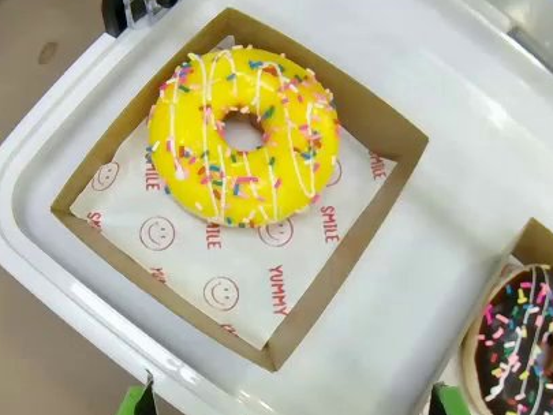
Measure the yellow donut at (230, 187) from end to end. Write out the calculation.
Real size ≈ 8.9 cm
Edges: (149, 136), (337, 136)
Size in pixels = 337 - 149 = 188 px
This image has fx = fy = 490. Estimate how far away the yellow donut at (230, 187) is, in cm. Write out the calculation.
Distance from the camera = focal length × real size / size in pixels = 490 × 8.9 / 188 = 23.2 cm
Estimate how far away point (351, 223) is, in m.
0.254
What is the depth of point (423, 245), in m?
0.263
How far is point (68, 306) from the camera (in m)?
0.211
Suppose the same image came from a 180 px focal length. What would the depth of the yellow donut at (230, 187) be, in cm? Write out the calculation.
Distance from the camera = focal length × real size / size in pixels = 180 × 8.9 / 188 = 8.5 cm
